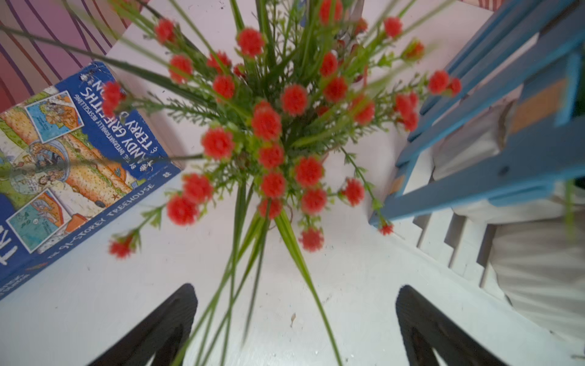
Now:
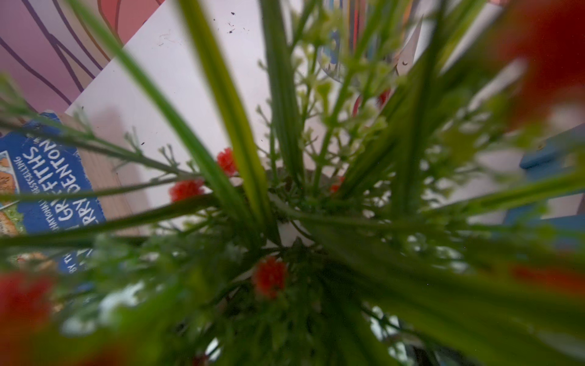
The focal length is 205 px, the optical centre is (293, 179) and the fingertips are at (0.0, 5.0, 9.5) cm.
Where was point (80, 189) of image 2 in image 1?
[129, 114]
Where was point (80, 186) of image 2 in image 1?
[129, 112]
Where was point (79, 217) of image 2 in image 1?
[132, 133]
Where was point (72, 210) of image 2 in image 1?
[125, 129]
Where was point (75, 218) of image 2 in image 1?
[128, 134]
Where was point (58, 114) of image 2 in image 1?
[104, 63]
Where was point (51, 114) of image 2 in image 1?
[99, 63]
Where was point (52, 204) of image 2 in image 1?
[109, 126]
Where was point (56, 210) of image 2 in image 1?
[112, 130]
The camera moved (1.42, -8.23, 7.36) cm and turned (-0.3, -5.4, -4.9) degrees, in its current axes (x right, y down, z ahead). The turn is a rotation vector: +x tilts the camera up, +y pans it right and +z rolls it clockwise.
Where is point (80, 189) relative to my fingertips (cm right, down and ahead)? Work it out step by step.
Match in image 1: (129, 114)
Lens distortion: small
With the camera's turn undone = (129, 114) rotated by (0.3, 5.4, 4.9) degrees = (164, 105)
Parallax in x = 164 - 80 = 84 px
Pixels from centre = 164 - 293 = -129 px
Depth = (focal length · move right - pixels from centre · move ahead) / parallax = (205 · 1.42 - (-129) · 7.36) / 84 = (291.1 - (-949.44)) / 84 = 1240.54 / 84 = 14.8 cm
Right of the camera = (x - centre x) · depth / focal length = (80 - 293) · 14.8 / 205 = -15.4 cm
Down from the camera = (y - centre y) · depth / focal length = (189 - 179) · 14.8 / 205 = 0.7 cm
Offset = (right, down, depth) - fingertips = (-15.4, 0.7, 14.8) - (0.0, 5.0, 9.5) = (-15.4, -4.3, 5.3) cm
Between the fingers? no
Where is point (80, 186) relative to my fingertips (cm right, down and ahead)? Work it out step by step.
Match in image 1: (129, 112)
Lens distortion: small
With the camera's turn undone = (129, 112) rotated by (0.3, 5.4, 4.9) degrees = (164, 103)
Parallax in x = 164 - 80 = 84 px
Pixels from centre = 164 - 293 = -129 px
Depth = (focal length · move right - pixels from centre · move ahead) / parallax = (205 · 1.42 - (-129) · 7.36) / 84 = (291.1 - (-949.44)) / 84 = 1240.54 / 84 = 14.8 cm
Right of the camera = (x - centre x) · depth / focal length = (80 - 293) · 14.8 / 205 = -15.4 cm
Down from the camera = (y - centre y) · depth / focal length = (186 - 179) · 14.8 / 205 = 0.5 cm
Offset = (right, down, depth) - fingertips = (-15.4, 0.5, 14.8) - (0.0, 5.0, 9.5) = (-15.4, -4.5, 5.3) cm
Between the fingers? no
